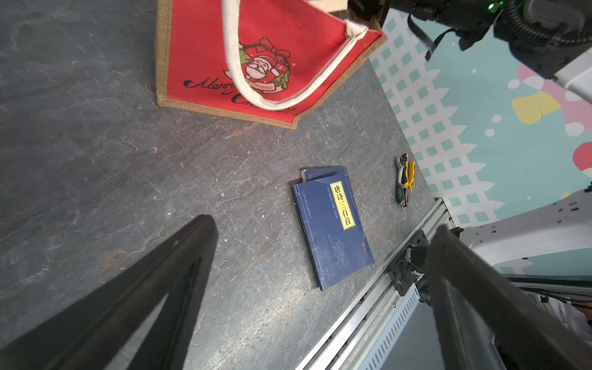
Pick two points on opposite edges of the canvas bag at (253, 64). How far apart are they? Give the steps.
Real size ≈ 25.9 cm
Edges: (156, 64), (361, 64)
Size in pixels = 361 - 156 = 205 px
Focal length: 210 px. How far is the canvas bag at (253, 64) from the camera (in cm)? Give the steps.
Distance = focal length × real size / size in pixels = 210 × 25.9 / 205 = 26.5 cm
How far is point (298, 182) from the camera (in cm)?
40.7
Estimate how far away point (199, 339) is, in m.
0.26
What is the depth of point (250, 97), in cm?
23.0
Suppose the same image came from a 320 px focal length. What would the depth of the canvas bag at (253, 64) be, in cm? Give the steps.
Distance = focal length × real size / size in pixels = 320 × 25.9 / 205 = 40.4 cm
